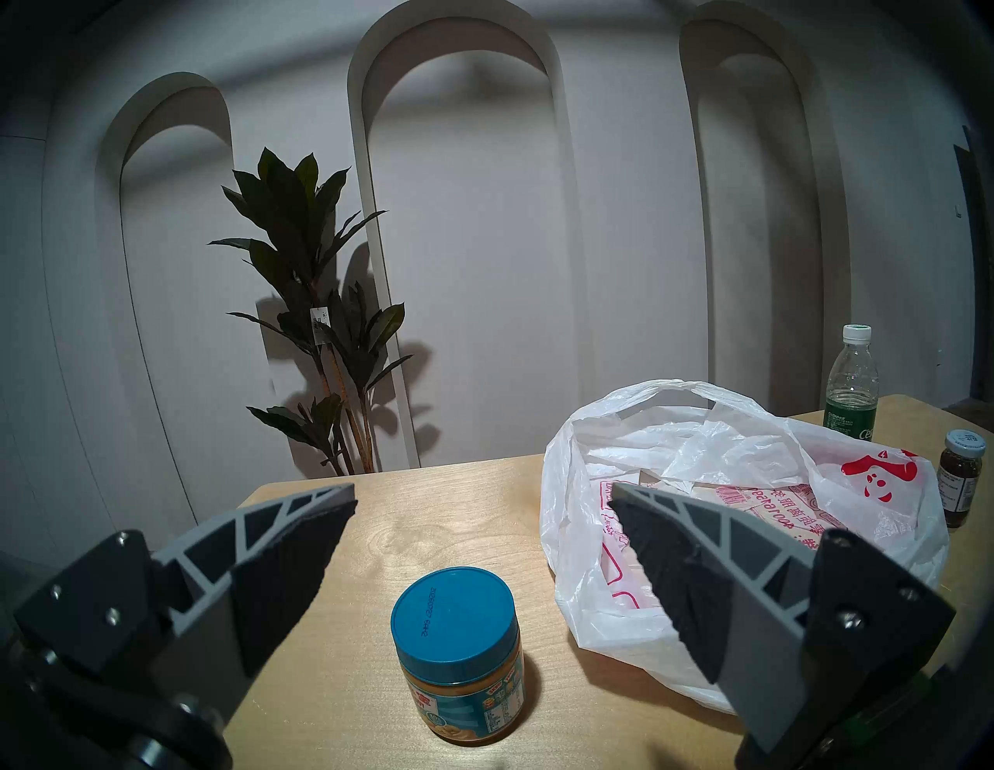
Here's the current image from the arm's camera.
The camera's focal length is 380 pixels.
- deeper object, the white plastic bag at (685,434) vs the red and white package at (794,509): The white plastic bag
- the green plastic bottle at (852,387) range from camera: 35.8 cm
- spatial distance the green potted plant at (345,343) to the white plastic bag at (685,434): 119.4 cm
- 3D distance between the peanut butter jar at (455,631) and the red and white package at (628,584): 16.8 cm
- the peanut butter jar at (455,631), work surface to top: 8.9 cm
